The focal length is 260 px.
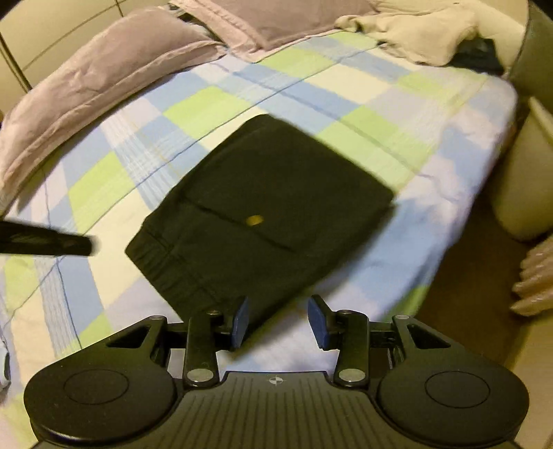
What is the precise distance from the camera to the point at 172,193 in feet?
0.97

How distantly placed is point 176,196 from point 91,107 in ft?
1.61

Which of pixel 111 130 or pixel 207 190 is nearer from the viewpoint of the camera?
pixel 207 190

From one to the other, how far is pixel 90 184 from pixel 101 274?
0.741ft

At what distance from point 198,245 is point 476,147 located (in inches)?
20.17

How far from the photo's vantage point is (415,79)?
18.80 inches

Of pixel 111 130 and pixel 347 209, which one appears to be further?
pixel 111 130

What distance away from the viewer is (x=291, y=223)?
0.27 m

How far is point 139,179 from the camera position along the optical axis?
0.42m

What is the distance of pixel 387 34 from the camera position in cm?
58.5

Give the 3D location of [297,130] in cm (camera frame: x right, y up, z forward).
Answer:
(2.9, 15.9, 34.4)

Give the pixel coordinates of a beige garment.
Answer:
[415,38]

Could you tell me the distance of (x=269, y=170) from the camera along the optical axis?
0.30 metres

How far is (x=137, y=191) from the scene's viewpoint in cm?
40.2

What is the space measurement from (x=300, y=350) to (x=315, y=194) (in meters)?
0.17

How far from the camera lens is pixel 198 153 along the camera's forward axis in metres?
0.43

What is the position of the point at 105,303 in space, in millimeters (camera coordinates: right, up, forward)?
(-249, -91, 311)

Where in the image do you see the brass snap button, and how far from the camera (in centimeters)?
(255, 219), 27.3 centimeters

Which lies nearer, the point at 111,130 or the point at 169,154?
the point at 169,154
